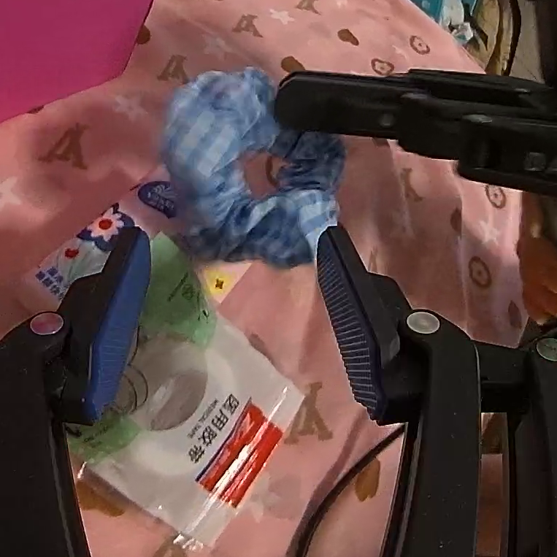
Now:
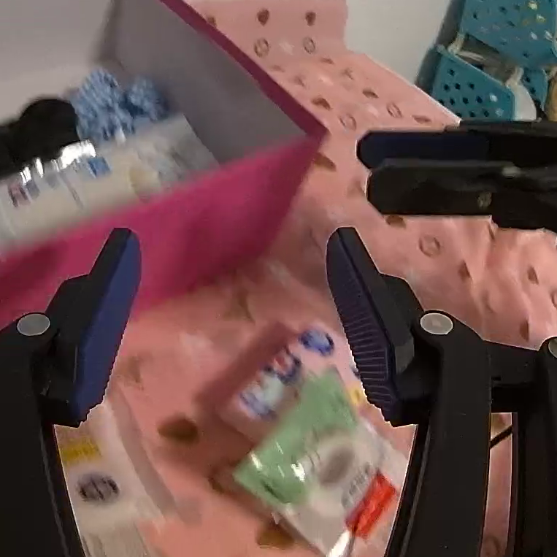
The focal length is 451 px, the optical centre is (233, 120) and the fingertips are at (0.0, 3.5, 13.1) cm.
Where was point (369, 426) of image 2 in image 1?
[234, 334]
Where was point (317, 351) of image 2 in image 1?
[158, 212]
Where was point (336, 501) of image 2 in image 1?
[181, 452]
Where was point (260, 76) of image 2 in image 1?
out of view
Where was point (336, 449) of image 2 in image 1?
[183, 370]
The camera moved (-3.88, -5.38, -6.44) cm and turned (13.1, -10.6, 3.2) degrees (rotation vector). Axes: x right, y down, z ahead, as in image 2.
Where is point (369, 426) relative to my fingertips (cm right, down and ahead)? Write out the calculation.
In image 1: (234, 334)
Lens distortion: too large to triangulate
Estimated depth ≈ 18.1 cm
Right of the camera ≈ 6.8 cm
Down from the camera ≈ 15.4 cm
From the fingertips = (right, down, depth) − fingertips = (6.8, 15.4, 18.1) − (0.0, 3.5, 13.1) = (6.8, 11.9, 5.0) cm
Would closing now pinch that exact spot? no
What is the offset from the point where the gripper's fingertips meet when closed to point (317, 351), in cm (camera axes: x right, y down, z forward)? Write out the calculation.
In image 1: (158, 212)
Lens distortion: too large to triangulate
Estimated depth ≈ 21.4 cm
Right of the camera ≈ 4.5 cm
Down from the camera ≈ 12.3 cm
From the fingertips = (right, down, depth) − fingertips = (4.5, 12.3, 21.4) − (0.0, 3.5, 13.1) = (4.5, 8.8, 8.3) cm
Would closing now pinch that exact spot? no
